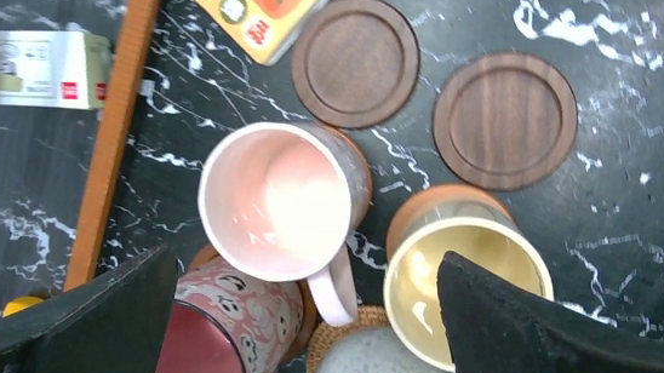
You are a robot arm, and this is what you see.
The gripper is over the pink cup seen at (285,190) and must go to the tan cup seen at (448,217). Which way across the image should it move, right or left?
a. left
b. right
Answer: b
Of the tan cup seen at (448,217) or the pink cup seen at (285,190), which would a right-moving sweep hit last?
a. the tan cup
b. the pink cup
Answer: a
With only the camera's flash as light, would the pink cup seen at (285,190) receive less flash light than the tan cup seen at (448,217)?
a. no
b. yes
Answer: b
